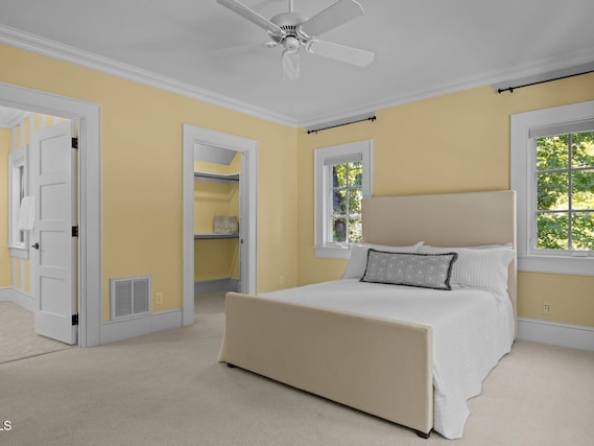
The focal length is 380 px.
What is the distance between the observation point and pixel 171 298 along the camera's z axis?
159 inches

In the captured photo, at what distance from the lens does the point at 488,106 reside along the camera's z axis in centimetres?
372

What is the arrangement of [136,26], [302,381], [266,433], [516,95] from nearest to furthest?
[266,433], [302,381], [136,26], [516,95]

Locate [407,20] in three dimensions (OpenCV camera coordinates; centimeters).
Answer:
(81, -148, 274)

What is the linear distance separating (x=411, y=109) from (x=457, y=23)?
151 centimetres

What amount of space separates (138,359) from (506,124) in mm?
3915

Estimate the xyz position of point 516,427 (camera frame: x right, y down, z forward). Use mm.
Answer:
(1168, 1089, 1981)

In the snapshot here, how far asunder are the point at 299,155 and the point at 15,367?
391cm

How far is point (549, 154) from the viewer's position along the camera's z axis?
3.45 meters

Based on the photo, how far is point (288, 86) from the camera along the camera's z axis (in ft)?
13.5

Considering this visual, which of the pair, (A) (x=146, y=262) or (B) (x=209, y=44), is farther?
(A) (x=146, y=262)

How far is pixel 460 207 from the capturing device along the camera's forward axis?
147 inches

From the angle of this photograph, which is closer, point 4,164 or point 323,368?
point 323,368

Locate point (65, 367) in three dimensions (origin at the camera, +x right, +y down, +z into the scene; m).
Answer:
(-1.75, 1.09, 2.95)

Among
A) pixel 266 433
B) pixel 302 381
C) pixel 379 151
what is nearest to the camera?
pixel 266 433

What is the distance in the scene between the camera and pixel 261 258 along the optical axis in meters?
5.01

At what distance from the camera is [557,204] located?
3409 millimetres

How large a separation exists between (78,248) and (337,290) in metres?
2.32

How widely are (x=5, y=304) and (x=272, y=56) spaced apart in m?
4.93

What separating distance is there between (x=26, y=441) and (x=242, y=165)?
354cm

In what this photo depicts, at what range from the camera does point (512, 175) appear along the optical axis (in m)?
3.56

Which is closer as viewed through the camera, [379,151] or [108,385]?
[108,385]

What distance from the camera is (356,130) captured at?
4791 millimetres
